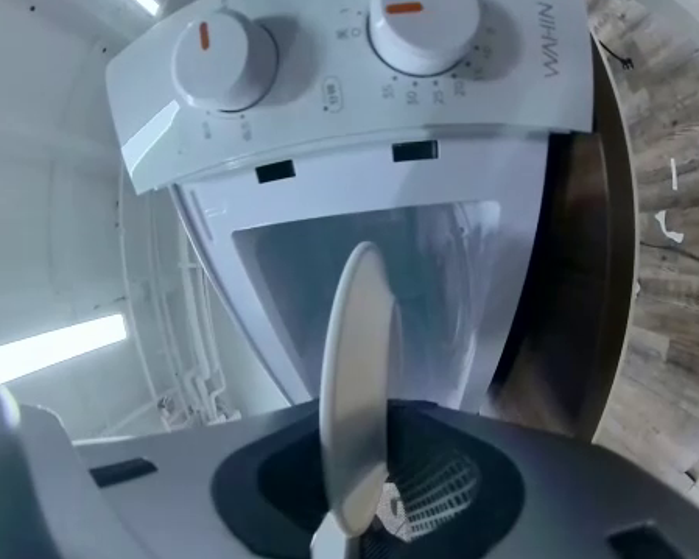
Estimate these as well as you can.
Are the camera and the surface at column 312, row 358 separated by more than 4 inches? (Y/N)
Y.
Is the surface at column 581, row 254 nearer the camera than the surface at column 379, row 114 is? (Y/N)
N.
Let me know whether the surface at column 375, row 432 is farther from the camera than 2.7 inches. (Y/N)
Y.
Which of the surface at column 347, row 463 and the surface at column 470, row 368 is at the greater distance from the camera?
surface at column 470, row 368
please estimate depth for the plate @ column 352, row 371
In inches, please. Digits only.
3.5
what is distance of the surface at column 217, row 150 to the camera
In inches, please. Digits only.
3.7
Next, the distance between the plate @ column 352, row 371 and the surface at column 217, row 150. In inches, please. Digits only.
4.4
